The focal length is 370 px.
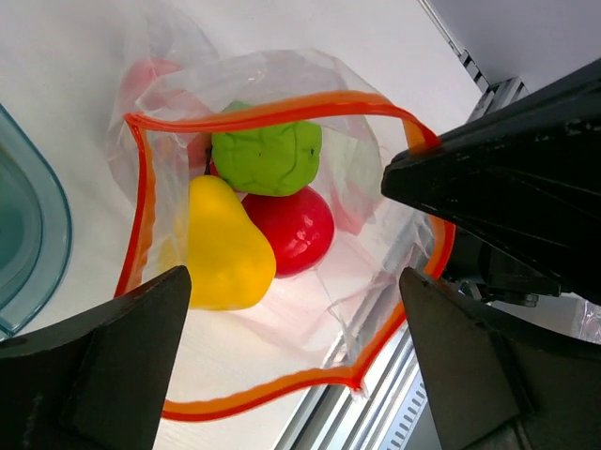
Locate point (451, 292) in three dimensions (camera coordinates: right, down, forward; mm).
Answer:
(46, 20, 112)

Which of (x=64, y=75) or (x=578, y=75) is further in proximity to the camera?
(x=64, y=75)

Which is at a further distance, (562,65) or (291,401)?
(562,65)

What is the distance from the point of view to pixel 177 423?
1.089ft

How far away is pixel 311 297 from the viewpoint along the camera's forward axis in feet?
1.31

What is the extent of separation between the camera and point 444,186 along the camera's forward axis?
0.12 meters

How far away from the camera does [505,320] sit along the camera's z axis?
3.54 inches

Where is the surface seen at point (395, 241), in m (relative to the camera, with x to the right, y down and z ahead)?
(0.115, 0.016, 0.450)

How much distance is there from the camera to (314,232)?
27.9 cm

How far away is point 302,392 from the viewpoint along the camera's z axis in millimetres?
394

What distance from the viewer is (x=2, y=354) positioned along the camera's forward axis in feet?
0.20

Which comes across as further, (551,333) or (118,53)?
(118,53)

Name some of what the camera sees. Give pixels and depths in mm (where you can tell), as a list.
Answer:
- red apple [292,228]: 268 mm
- zipper [273,112]
- yellow lemon [226,247]: 221 mm

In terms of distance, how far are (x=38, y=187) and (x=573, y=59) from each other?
63.5 cm

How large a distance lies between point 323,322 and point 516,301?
204 mm

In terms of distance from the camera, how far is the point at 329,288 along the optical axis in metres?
0.41

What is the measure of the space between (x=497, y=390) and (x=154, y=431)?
3.81 inches
